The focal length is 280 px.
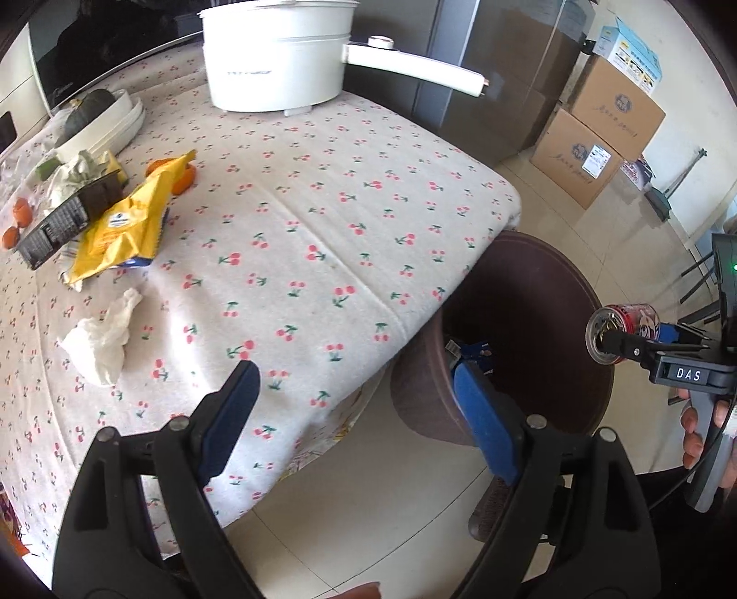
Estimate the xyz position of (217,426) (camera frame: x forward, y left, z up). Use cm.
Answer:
(7.0, 4.1, -4.1)

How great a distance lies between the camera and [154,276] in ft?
0.619

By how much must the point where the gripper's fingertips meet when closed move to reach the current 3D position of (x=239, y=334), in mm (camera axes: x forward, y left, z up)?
(41, 76, 6)

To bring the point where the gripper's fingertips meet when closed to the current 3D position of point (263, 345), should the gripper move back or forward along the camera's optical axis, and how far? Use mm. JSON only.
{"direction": "forward", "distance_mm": 40}

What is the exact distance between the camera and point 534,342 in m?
0.379

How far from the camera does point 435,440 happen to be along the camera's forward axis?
0.443 m

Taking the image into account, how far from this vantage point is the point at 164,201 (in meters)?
0.166

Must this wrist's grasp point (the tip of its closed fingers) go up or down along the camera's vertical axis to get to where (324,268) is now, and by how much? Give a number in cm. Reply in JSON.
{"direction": "up", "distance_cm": 5.0}

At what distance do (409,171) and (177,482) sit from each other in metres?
0.315

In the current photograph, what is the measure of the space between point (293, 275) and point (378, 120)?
285mm

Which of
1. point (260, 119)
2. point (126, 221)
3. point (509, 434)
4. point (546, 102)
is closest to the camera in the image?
point (509, 434)

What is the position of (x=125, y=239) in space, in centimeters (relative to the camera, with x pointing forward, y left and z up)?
(14.4, 15.7, 3.5)

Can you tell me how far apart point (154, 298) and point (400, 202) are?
234 mm

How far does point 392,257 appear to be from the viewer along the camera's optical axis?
0.716 feet

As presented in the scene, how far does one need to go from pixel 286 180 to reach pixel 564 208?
3.391ft

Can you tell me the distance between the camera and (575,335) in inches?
11.84

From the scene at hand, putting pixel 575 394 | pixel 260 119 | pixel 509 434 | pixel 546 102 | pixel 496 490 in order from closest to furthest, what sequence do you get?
1. pixel 509 434
2. pixel 575 394
3. pixel 260 119
4. pixel 496 490
5. pixel 546 102

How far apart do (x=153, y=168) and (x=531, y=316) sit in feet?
1.737

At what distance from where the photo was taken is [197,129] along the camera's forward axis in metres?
0.311

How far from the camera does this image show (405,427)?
45.1cm

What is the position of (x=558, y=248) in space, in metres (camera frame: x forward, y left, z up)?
(0.703, -0.618, 0.129)

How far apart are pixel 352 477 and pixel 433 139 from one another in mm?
533

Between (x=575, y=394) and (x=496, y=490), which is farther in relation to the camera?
(x=496, y=490)

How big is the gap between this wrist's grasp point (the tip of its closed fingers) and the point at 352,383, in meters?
0.046

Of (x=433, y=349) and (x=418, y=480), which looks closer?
(x=433, y=349)

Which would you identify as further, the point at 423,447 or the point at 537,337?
the point at 423,447

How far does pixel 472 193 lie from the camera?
10.96 inches
